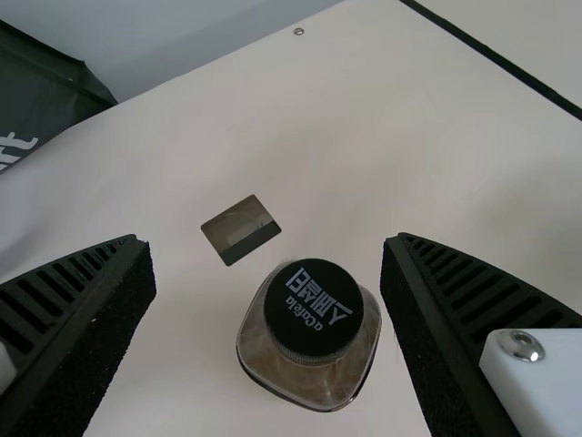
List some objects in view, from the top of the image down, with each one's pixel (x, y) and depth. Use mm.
1. dark green bag: [45, 91]; 350 mm
2. bottle with black cap: [309, 334]; 133 mm

